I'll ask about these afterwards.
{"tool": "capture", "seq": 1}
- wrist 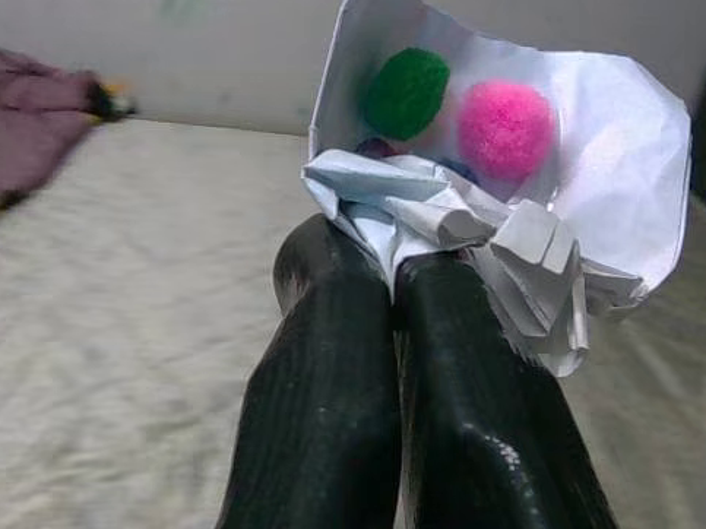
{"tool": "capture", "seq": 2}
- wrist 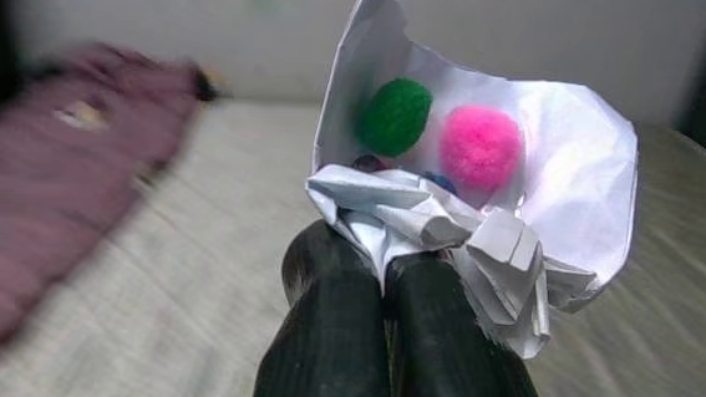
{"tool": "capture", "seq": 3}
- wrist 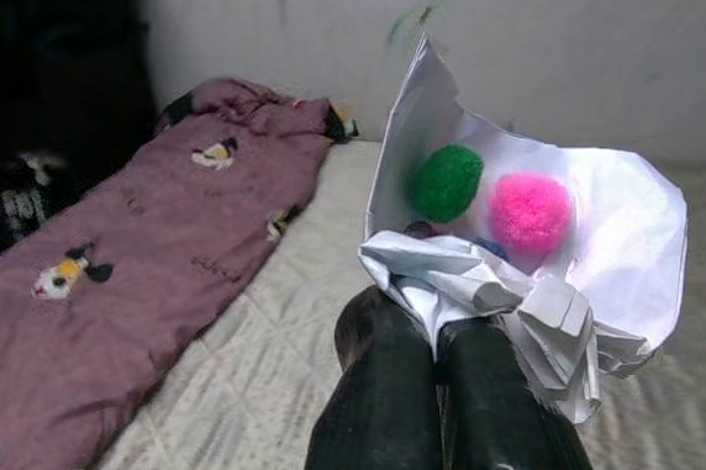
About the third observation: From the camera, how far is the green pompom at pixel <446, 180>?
Approximately 11.6cm.

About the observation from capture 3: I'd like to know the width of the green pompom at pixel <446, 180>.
Approximately 1.5cm.

